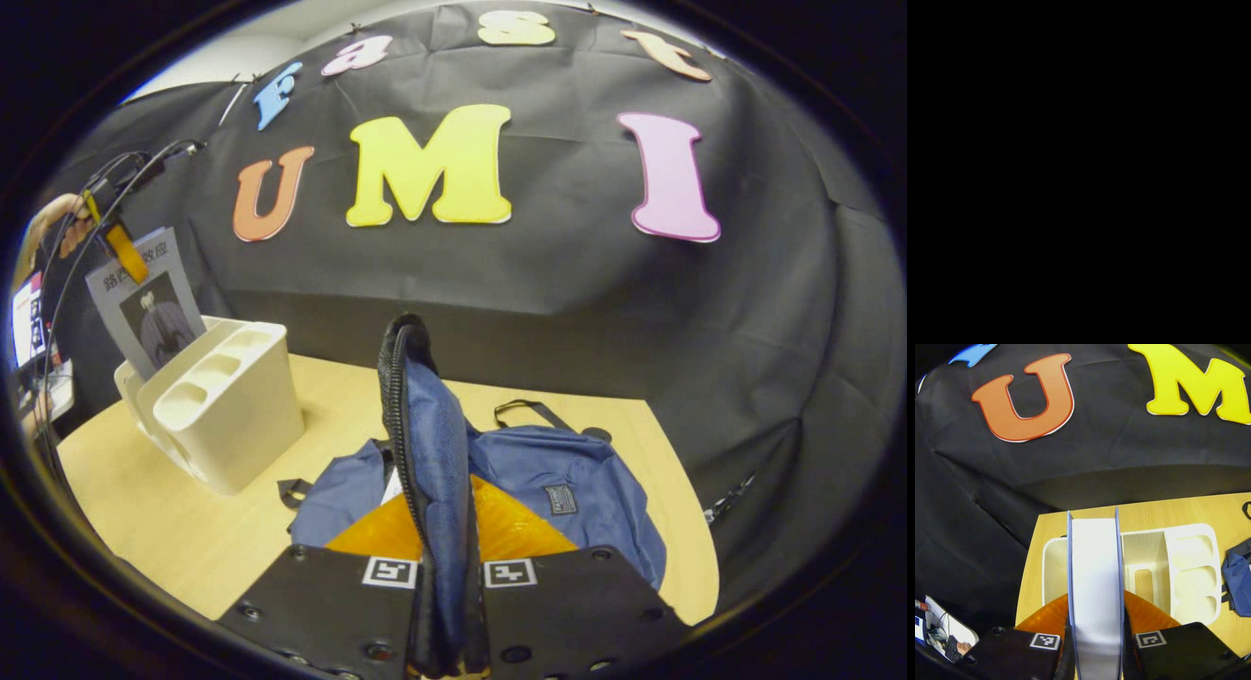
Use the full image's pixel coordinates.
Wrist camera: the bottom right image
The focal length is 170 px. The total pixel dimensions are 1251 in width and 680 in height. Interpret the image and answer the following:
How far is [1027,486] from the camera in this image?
53.6 centimetres

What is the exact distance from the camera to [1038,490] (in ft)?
1.816

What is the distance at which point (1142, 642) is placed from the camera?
0.049 metres

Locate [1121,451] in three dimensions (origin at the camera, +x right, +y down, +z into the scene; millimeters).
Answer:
(101, -187, 414)

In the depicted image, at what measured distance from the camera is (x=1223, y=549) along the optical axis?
35.6 cm

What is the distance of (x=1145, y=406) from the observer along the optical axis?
0.992ft

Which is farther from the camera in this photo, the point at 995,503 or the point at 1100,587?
the point at 995,503

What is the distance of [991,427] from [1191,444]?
565mm

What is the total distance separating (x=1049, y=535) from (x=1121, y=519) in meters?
0.263

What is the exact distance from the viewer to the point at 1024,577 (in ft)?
1.590

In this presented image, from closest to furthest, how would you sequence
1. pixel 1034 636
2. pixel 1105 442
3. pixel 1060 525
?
pixel 1034 636
pixel 1105 442
pixel 1060 525

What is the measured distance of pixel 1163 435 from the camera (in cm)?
35.2

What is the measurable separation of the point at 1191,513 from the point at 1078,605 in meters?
0.529

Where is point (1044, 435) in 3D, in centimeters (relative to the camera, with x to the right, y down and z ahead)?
(-10.6, -23.3, 39.3)

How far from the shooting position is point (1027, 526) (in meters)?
0.770

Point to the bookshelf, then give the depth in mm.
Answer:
(1177,571), 233 mm

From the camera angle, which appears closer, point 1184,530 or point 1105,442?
point 1184,530

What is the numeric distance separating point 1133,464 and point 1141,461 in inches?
0.98
